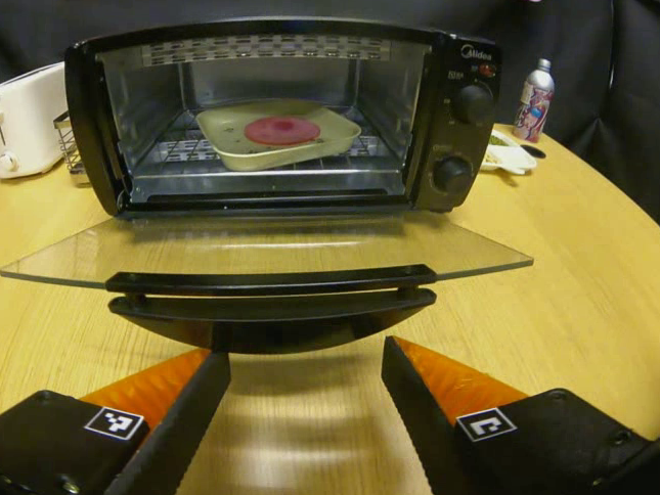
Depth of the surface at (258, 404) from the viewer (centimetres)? Its depth is about 16.2 cm.
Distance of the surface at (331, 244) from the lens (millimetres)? The camera is 265 mm from the surface at (331, 244).
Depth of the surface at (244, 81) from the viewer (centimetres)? It's about 35.9 cm away.
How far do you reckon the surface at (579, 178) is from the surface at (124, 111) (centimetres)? About 59.1 cm apart.
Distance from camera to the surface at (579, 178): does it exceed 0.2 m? yes
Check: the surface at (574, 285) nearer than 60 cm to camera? yes
